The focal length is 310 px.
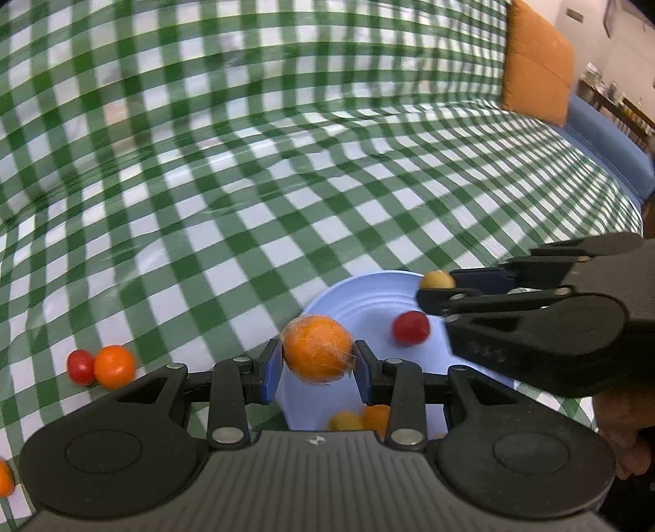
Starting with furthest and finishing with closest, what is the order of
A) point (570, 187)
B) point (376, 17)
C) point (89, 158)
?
point (570, 187), point (376, 17), point (89, 158)

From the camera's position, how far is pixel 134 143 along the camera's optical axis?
341mm

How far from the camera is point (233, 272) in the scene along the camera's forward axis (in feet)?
0.903

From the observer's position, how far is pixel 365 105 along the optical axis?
51.3cm

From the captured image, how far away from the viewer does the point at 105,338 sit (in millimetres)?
221

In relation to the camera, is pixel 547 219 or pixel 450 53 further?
pixel 450 53

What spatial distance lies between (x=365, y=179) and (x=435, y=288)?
0.230 metres

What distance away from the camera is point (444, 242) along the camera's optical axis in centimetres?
33.9

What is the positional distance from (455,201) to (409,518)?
40.8cm

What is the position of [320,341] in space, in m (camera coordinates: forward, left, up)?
(0.141, -0.001, -0.032)

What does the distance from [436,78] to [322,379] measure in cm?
70.0

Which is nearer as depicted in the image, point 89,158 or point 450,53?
point 89,158

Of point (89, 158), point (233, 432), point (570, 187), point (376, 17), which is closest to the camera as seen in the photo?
point (233, 432)

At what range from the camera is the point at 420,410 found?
0.070 metres

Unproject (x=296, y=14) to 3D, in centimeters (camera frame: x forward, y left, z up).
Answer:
(34.3, 3.6, 40.1)

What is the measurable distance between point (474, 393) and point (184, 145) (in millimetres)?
448

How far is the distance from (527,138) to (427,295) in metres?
0.747

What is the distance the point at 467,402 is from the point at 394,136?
0.483 metres

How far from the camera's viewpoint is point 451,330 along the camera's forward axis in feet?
0.415

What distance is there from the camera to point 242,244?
0.295m

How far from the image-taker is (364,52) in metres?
0.442

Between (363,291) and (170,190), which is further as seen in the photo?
(170,190)

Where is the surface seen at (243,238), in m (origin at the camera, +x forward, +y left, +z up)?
(0.300, 0.077, 0.035)
